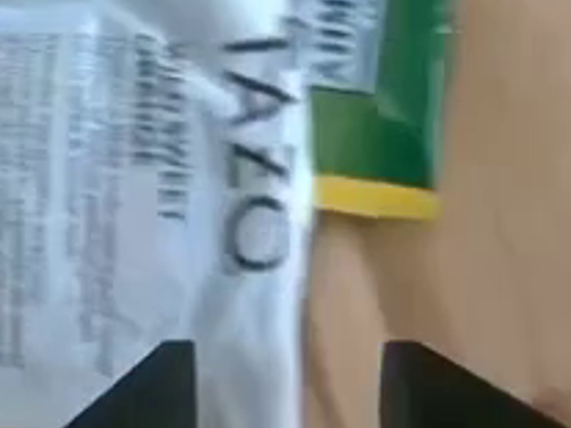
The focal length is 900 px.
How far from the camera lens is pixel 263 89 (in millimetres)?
120

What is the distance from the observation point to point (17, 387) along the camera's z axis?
118mm

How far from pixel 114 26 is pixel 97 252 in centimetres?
3.1

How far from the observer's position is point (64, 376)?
11.6 centimetres

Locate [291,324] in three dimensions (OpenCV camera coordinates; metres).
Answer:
(0.000, 0.014, 0.118)

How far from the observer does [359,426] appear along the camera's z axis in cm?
12.3

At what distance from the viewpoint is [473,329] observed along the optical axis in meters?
0.126

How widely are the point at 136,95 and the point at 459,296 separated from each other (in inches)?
2.06

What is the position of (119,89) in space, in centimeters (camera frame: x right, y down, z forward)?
(-2.2, -1.6, 11.8)

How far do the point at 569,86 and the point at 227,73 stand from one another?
0.165 feet

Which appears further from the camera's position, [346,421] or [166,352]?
[346,421]

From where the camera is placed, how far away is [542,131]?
132 mm

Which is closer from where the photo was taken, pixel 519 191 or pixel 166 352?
pixel 166 352

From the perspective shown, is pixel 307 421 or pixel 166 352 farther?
pixel 307 421

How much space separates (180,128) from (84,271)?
2.3 centimetres

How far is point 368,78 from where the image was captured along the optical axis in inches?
4.92

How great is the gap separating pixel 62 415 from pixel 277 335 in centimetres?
3.1

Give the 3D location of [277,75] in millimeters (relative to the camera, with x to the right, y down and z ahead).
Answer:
(-1, -18, 121)

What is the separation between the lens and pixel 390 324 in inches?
4.96

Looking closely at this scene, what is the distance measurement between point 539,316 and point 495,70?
36 mm

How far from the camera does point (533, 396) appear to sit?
0.125m
